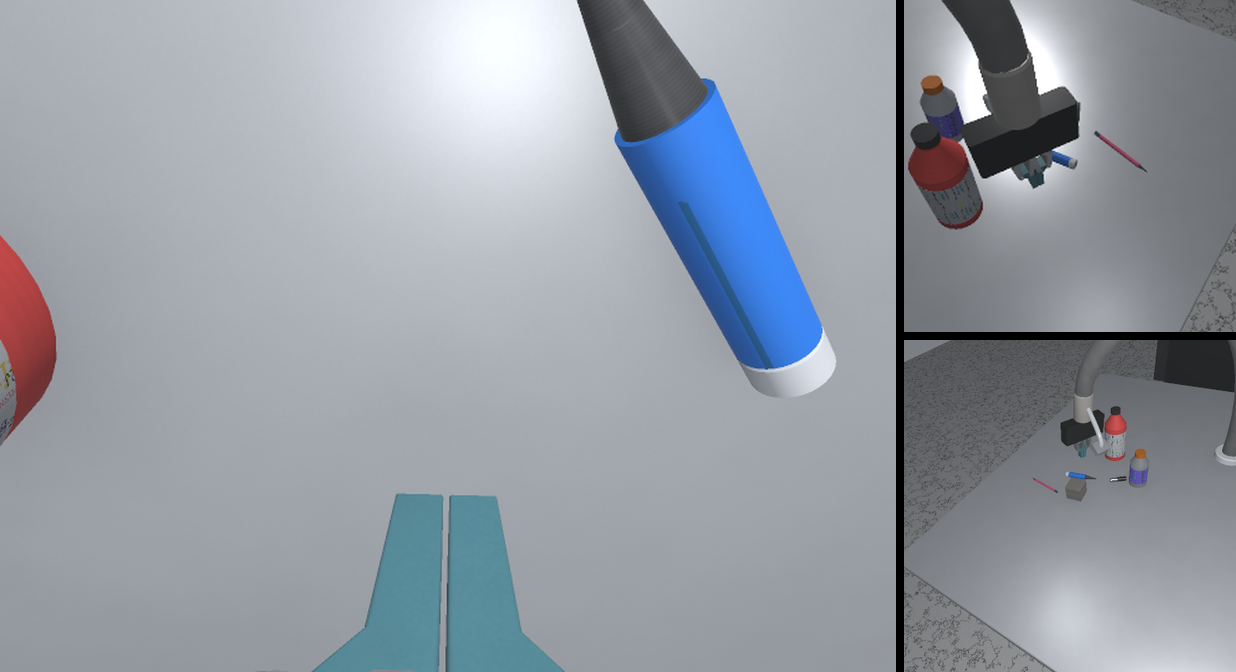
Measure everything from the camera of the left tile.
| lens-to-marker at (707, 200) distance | 10 cm. |
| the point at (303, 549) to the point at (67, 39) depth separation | 7 cm. |
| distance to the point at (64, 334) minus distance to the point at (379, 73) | 2 cm. |
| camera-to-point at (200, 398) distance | 13 cm. |
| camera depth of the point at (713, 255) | 10 cm. |
